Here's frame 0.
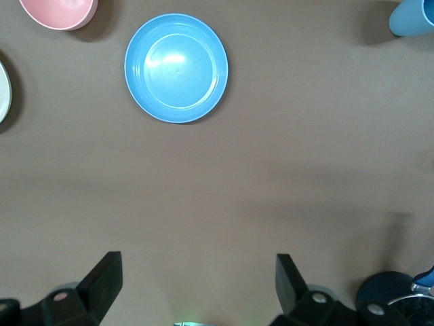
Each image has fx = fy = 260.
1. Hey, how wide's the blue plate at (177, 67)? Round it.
Around 20 cm.
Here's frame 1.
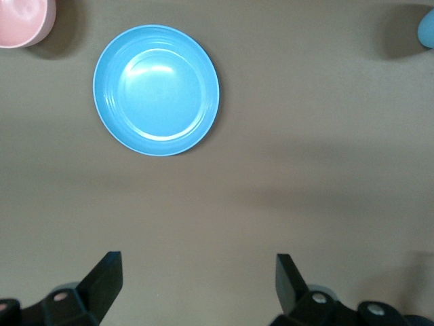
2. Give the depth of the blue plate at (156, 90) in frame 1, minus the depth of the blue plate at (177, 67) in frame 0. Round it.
-9 cm.
